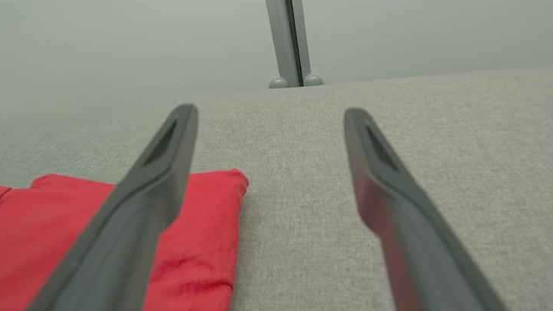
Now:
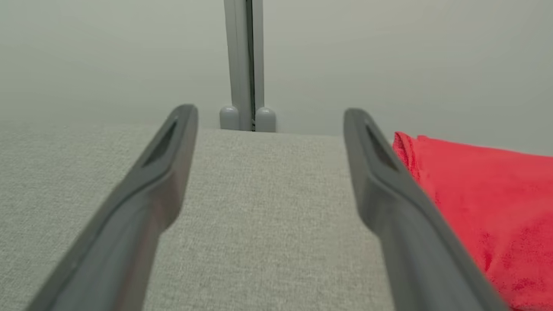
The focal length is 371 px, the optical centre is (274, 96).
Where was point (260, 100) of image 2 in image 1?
[306, 68]
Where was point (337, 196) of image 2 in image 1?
[405, 116]
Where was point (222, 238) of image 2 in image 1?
[310, 157]
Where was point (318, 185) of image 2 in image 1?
[385, 111]
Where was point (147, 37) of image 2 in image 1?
[193, 22]
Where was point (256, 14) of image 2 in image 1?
out of view
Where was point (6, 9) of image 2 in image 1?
[62, 16]
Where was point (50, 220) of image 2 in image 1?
hidden
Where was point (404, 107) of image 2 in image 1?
[448, 53]
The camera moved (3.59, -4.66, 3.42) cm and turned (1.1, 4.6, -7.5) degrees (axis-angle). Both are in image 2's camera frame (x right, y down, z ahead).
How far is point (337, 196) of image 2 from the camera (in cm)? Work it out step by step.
In image 1: (405, 116)
Lens distortion: small
Corrected for the turn = (405, 116) rotated by (-1.1, -4.6, 7.5) degrees = (369, 137)
Parallax in y = 137 - 196 = -59 px
Pixels from centre = 137 - 96 = 41 px
Depth = (focal length * move down - pixels from centre * move ahead) / parallax = (371 * (-4.66) - 41 * 3.42) / (-59) = (-1728.86 - 140.22) / (-59) = -1869.08 / (-59) = 31.7 cm
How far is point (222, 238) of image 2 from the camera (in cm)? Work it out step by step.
In image 1: (310, 157)
Lens distortion: small
Corrected for the turn = (310, 157) rotated by (-1.1, -4.6, 7.5) degrees = (272, 166)
Parallax in y = 166 - 238 = -72 px
Pixels from centre = 166 - 96 = 70 px
Depth = (focal length * move down - pixels from centre * move ahead) / parallax = (371 * (-4.66) - 70 * 3.42) / (-72) = (-1728.86 - 239.4) / (-72) = -1968.26 / (-72) = 27.3 cm
